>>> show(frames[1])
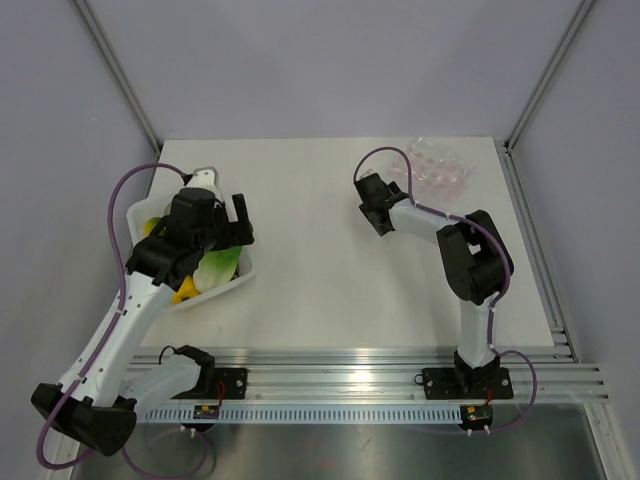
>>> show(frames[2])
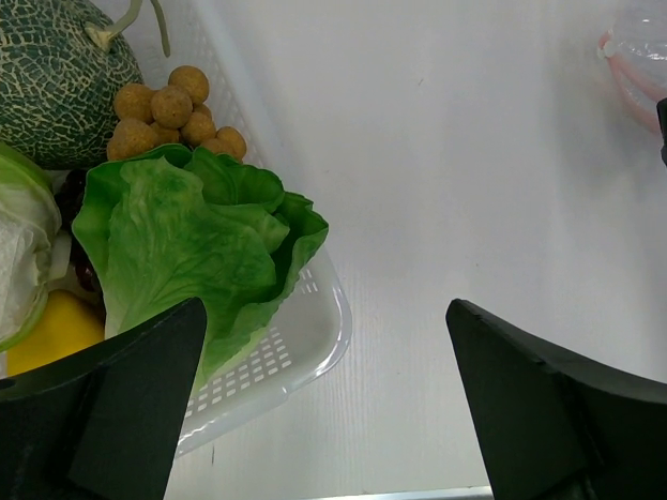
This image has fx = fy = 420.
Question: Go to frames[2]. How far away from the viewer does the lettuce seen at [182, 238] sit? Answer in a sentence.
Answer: Relative to the camera, the lettuce seen at [182, 238] sits at a depth of 20.0cm.

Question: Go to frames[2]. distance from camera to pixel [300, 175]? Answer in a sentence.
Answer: The photo places pixel [300, 175] at a depth of 38.3cm.

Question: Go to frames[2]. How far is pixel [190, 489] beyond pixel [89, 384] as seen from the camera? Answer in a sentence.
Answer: From the viewpoint, pixel [190, 489] is farther than pixel [89, 384] by approximately 27.3cm.

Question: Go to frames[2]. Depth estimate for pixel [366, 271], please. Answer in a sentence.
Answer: Pixel [366, 271] has a depth from the camera of 38.8cm.

